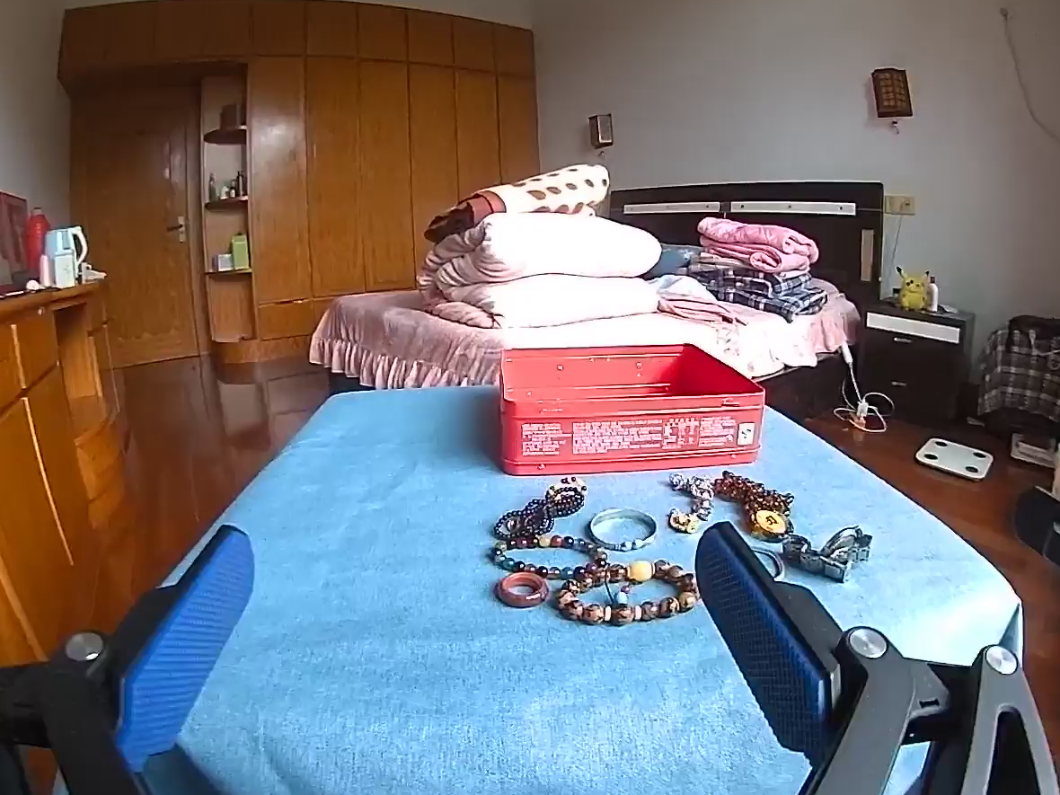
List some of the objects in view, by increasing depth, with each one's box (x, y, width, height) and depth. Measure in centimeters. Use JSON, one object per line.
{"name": "brown bead bracelet", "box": [555, 561, 145, 64], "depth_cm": 28.9}
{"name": "red ring bangle", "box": [496, 572, 54, 36], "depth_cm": 30.5}
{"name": "dark bead bracelet", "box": [493, 476, 94, 63], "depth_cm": 38.4}
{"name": "pink folded quilt", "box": [417, 213, 244, 86], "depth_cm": 142.8}
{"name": "pink folded quilt", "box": [425, 274, 233, 55], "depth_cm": 151.5}
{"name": "black nightstand", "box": [858, 302, 117, 122], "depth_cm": 171.6}
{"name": "pink folded quilt", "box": [698, 217, 121, 56], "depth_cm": 181.9}
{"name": "wooden cabinet", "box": [305, 1, 53, 57], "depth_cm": 324.8}
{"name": "wooden cabinet", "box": [248, 57, 64, 245], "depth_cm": 333.1}
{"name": "wooden cabinet", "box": [305, 57, 60, 239], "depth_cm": 355.6}
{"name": "wooden cabinet", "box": [359, 61, 55, 229], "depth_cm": 365.7}
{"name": "wooden cabinet", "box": [452, 17, 43, 56], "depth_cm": 377.8}
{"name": "wooden cabinet", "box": [409, 63, 53, 206], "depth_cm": 388.1}
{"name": "wooden cabinet", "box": [455, 70, 47, 124], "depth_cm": 399.8}
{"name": "wooden cabinet", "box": [498, 75, 42, 107], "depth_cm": 406.7}

